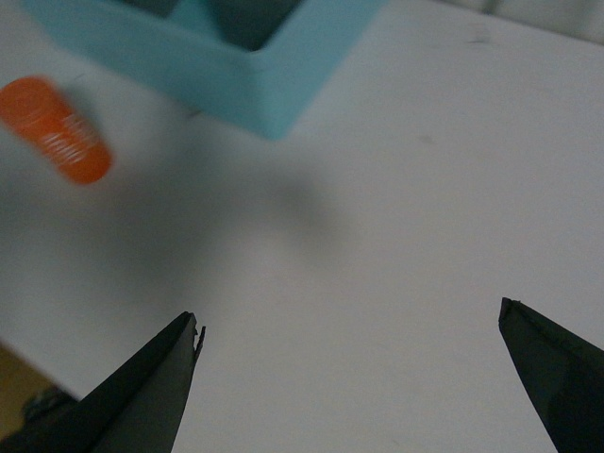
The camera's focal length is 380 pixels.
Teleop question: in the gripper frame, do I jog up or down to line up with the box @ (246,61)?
Go up.
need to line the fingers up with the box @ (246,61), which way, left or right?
Left, that's it.
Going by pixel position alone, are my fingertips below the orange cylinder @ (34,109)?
Yes.
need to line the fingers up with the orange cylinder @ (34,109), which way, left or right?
Left, that's it.
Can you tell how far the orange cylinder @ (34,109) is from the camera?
28.9 cm or so.
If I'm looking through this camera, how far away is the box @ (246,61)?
I'd say 26.2 cm.
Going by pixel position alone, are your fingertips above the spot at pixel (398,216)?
No.
